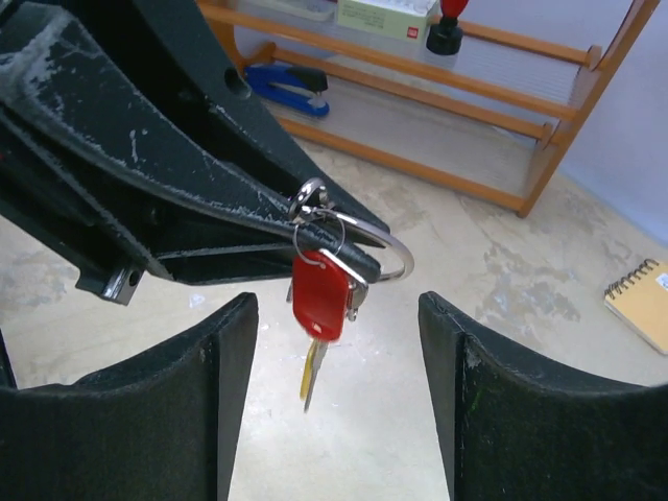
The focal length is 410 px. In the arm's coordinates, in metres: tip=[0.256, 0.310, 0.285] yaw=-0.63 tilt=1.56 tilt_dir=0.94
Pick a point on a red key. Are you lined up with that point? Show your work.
Red key: pixel (320, 287)
Spot straight below the gripper: (337, 299)
Offset right in the image ≈ -0.006 m
Offset up in the image ≈ -0.002 m
Image right, in the arm's axes = (cos(yaw), sin(yaw)) = (cos(-0.63), sin(-0.63)) = (0.808, -0.589)
Image up, in the arm's axes = (-sin(yaw), cos(yaw)) = (0.589, 0.808)
Move = offset right × image right + offset up × image up = -0.006 × (0.808, -0.589) + (-0.002) × (0.589, 0.808) = (-0.006, 0.002) m
Target = tip + move = (0.256, 0.310) + (-0.006, 0.002) = (0.250, 0.312) m
Distance to move = √((-0.006)² + 0.002²) = 0.006 m
Lined up (within 0.02 m)? 0.006 < 0.02, so yes
